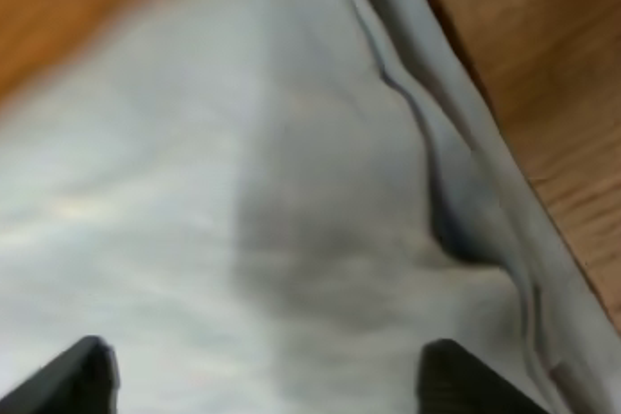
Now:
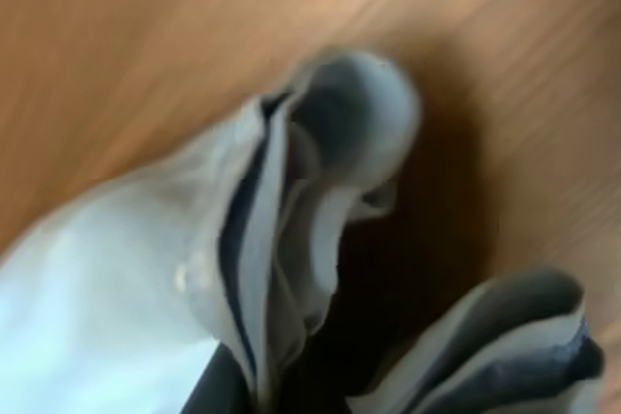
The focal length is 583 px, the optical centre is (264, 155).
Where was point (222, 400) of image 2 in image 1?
on the gripper
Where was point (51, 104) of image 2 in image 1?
out of view
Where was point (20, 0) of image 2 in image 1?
out of view
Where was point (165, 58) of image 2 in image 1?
out of view
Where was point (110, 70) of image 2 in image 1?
out of view
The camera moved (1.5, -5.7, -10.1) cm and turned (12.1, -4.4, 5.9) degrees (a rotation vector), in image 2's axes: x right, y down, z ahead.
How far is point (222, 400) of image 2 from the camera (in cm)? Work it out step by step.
Same point in image 1: it moves with the camera, so can't triangulate
Estimated depth ≈ 6.9 cm
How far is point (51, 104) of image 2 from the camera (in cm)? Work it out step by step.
Same point in image 1: out of view, so can't triangulate
Estimated depth ≈ 23.3 cm
